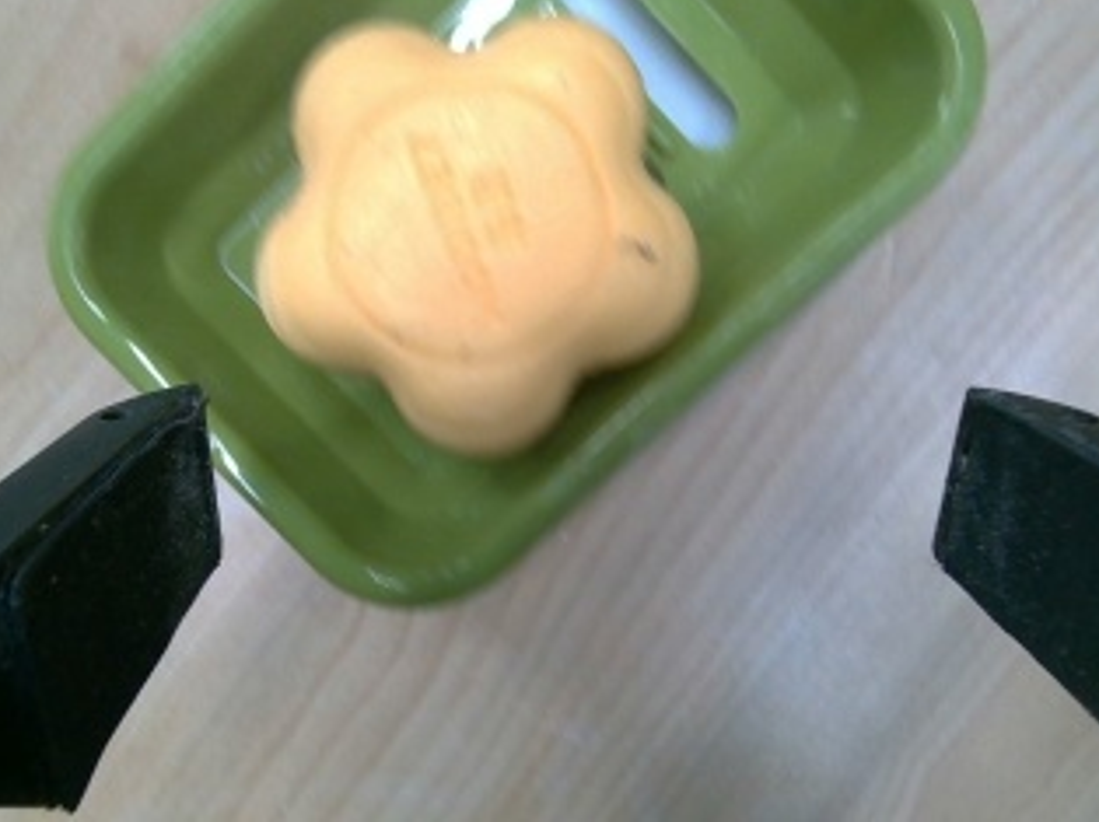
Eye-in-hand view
Tell me the width of the orange flower-shaped soap in the real world. In mm, please. Number only.

60

Measure how far the orange flower-shaped soap at (x=484, y=246) and the green soap dish at (x=159, y=260) are from each other. In mm, please. Number only.

63

Estimate how far from the lens the orange flower-shaped soap is. In mm, please. Number only.

100

Camera distance of the green soap dish? In mm, please. Number only.

129

